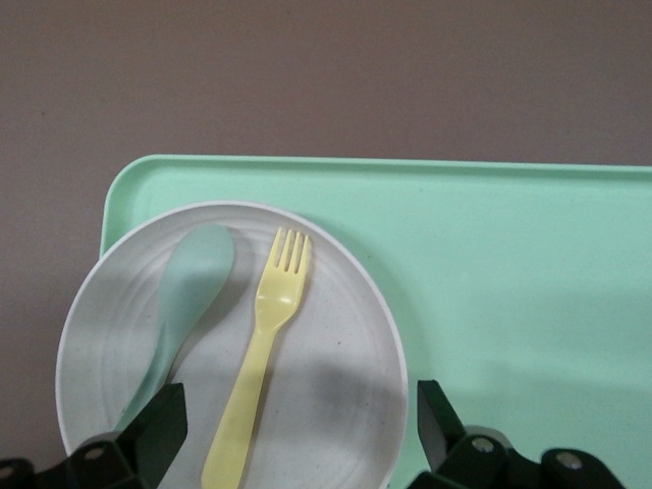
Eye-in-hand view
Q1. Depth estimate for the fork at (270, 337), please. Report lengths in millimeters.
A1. 221

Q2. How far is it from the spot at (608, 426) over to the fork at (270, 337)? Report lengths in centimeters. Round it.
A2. 18

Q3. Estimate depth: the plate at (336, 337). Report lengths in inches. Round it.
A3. 9

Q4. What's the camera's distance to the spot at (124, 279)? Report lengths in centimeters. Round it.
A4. 23

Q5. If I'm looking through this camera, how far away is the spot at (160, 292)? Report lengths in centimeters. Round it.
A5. 22

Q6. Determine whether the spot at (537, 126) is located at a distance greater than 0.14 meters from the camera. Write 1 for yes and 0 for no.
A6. 1

